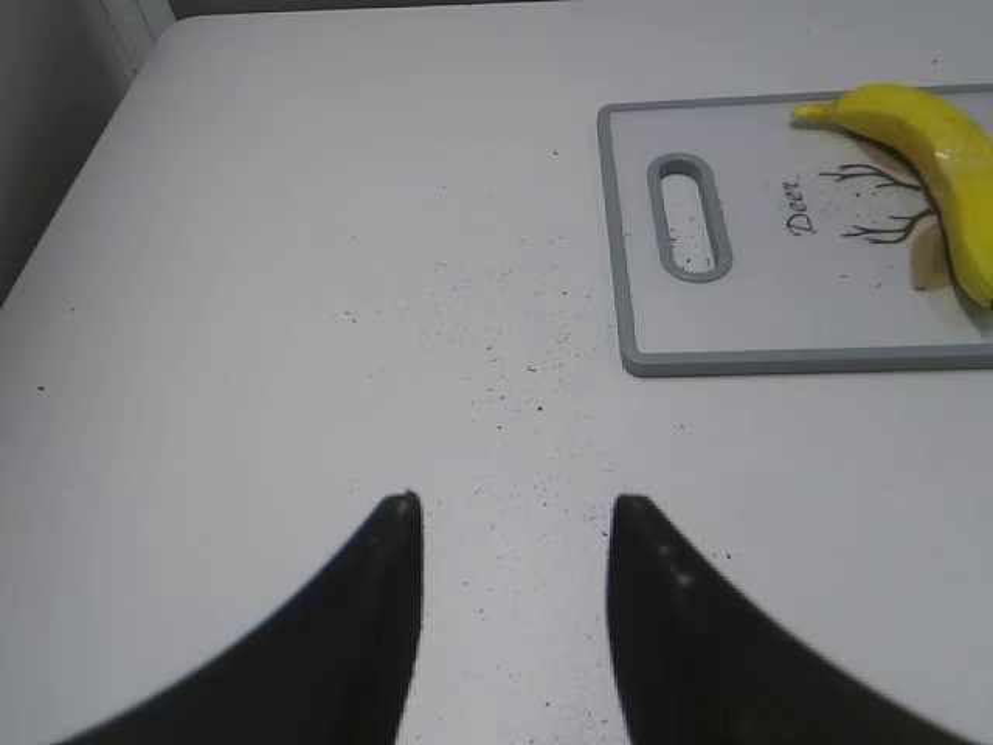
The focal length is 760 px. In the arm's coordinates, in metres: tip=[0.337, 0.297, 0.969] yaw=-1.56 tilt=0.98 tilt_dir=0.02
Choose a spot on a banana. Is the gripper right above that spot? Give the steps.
Banana: at (933, 132)
Going straight down, the gripper lands: below the image
Error right in the image ≈ 0.241 m
Error up in the image ≈ 0.316 m
Image right, in the arm's axes = (cos(yaw), sin(yaw)) = (cos(-1.56), sin(-1.56)) = (0.011, -1.000)
Image up, in the arm's axes = (-sin(yaw), cos(yaw)) = (1.000, 0.011)
Move = error right × image right + error up × image up = 0.241 × (0.011, -1.000) + 0.316 × (1.000, 0.011) = (0.319, -0.238) m
Goal = tip + move = (0.337, 0.297) + (0.319, -0.238) = (0.656, 0.059) m
Length of the move = √(0.319² + (-0.238)²) = 0.398 m
Lined up (within 0.02 m)? 0.398 ≥ 0.02, so no
